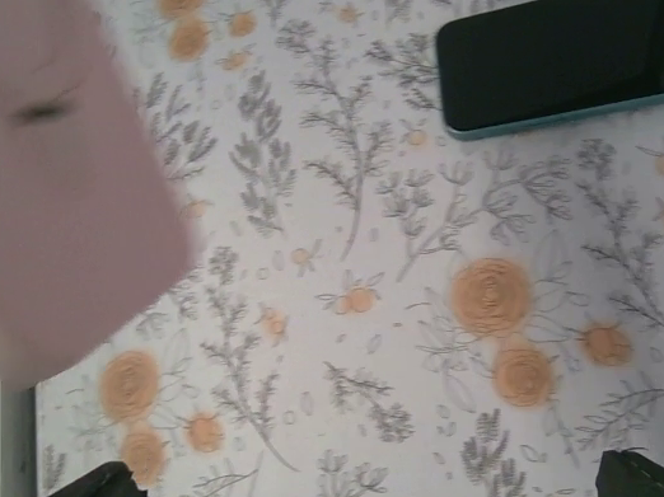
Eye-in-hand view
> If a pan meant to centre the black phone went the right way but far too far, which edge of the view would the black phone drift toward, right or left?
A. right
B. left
B. left
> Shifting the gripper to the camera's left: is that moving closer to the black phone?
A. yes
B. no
B. no
